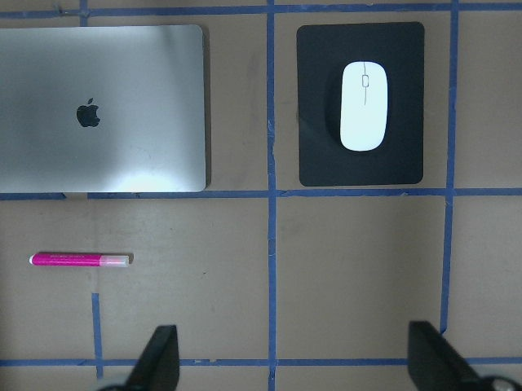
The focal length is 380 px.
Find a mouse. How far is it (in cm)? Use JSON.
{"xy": [364, 81], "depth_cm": 47.7}
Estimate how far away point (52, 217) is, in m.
0.520
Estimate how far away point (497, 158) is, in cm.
50.5
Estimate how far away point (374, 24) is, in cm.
48.9
